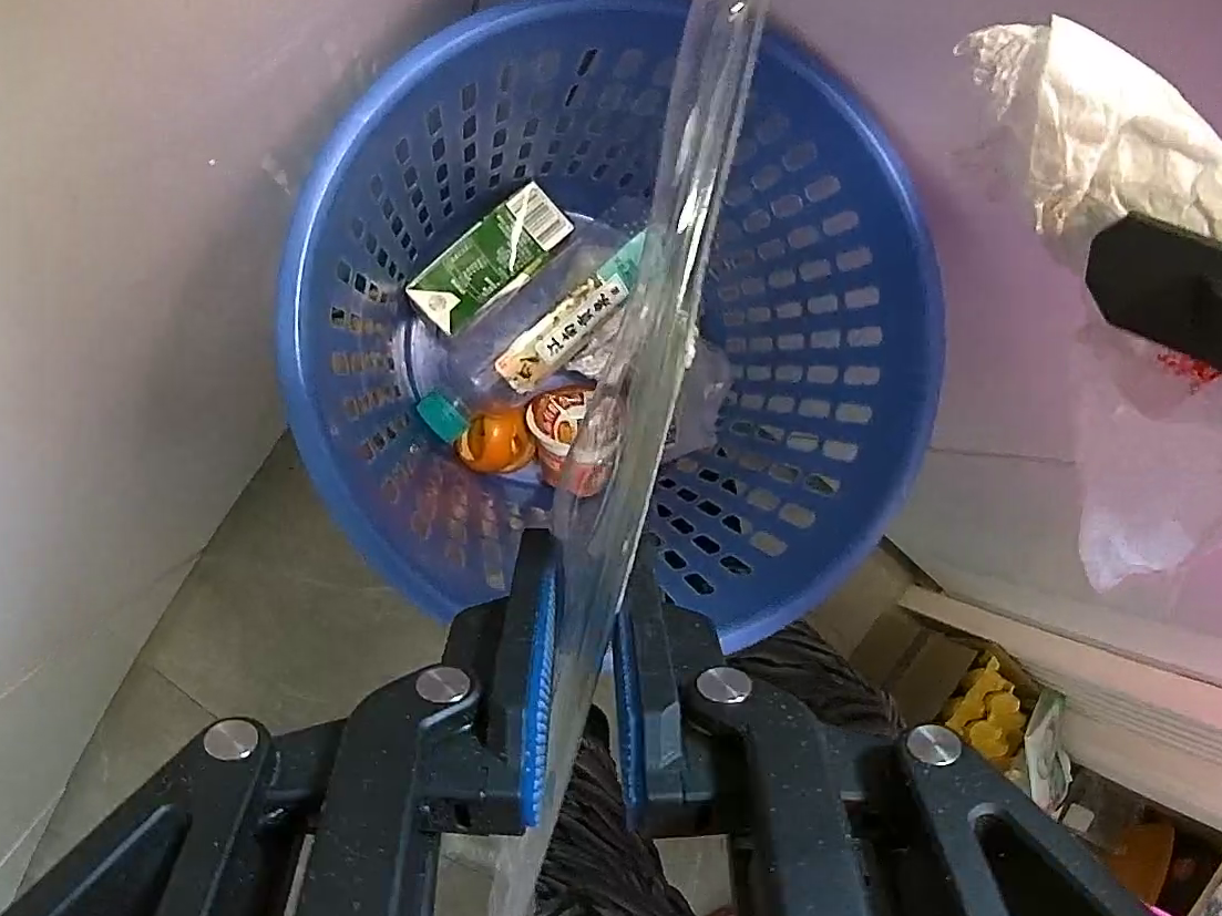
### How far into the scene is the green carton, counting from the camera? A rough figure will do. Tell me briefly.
Its depth is about 37 centimeters.

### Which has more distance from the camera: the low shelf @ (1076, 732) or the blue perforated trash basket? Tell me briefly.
The low shelf sits farther back.

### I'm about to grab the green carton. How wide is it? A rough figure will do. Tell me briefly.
Roughly 4 centimeters.

